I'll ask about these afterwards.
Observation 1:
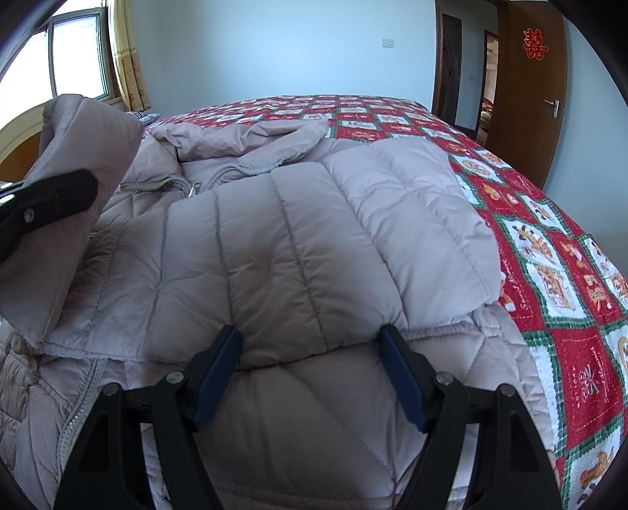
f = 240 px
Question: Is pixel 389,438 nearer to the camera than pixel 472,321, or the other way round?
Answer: Pixel 389,438

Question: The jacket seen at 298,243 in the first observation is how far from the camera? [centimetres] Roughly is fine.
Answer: Approximately 14 centimeters

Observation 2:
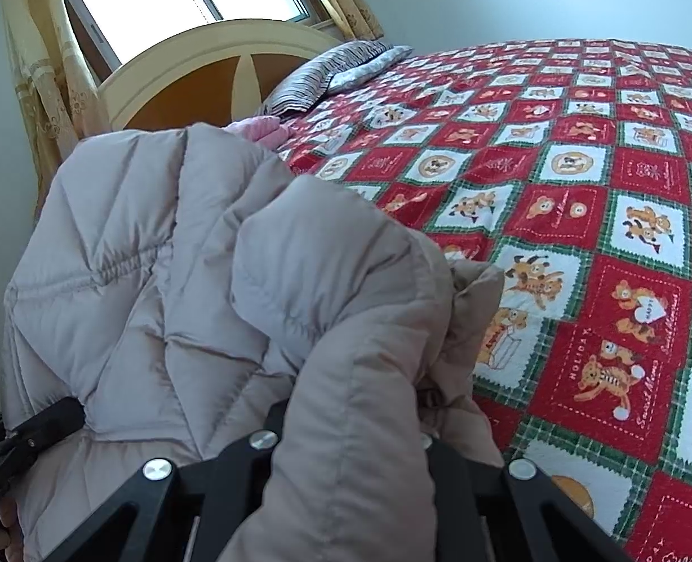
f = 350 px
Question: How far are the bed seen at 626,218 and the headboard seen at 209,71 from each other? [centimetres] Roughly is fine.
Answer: Approximately 141 centimeters

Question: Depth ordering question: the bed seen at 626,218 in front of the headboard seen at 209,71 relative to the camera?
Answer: Yes

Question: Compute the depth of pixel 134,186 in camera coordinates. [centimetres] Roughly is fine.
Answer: Approximately 13 centimeters

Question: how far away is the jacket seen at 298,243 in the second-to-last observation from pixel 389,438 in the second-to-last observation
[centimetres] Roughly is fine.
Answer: Approximately 11 centimeters

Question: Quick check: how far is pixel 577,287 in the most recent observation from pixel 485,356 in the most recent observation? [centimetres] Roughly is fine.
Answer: Approximately 9 centimeters

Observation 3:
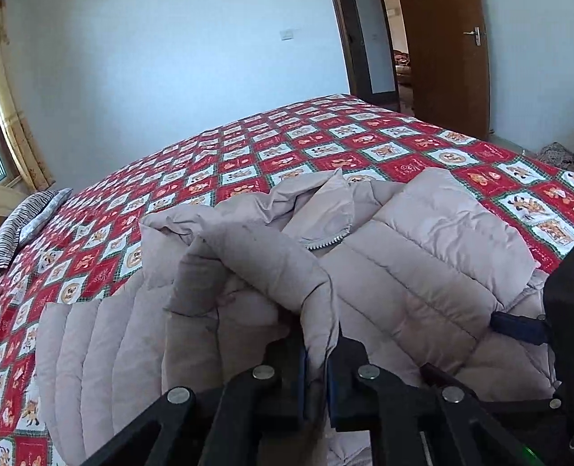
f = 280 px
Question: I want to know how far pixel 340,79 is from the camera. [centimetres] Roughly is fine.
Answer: Approximately 202 centimeters

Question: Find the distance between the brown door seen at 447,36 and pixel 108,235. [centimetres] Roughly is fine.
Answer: Approximately 254 centimeters

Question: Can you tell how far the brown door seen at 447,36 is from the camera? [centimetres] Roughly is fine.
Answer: Approximately 154 centimeters

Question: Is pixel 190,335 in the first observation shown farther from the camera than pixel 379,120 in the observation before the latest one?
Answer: No

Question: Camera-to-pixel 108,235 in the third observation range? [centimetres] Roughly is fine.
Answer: Approximately 55 centimeters

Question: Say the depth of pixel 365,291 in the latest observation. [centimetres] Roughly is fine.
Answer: Approximately 22 centimeters

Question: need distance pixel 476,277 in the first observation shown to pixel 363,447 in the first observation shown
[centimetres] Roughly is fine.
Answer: Approximately 10 centimeters

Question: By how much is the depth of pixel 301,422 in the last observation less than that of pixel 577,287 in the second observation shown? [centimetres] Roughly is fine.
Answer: 16 centimeters

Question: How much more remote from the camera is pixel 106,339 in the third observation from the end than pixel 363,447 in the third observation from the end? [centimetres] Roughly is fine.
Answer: Approximately 2 centimeters

